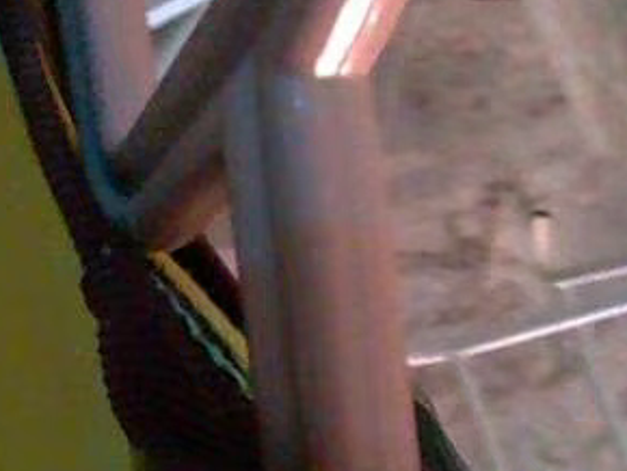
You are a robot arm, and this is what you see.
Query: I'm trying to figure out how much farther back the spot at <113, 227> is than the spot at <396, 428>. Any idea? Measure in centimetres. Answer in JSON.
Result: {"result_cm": 2.1}
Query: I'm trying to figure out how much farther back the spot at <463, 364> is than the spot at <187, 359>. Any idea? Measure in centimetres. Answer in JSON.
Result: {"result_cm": 90.2}
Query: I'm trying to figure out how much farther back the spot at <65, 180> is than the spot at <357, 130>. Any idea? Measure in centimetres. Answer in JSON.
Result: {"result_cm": 2.9}
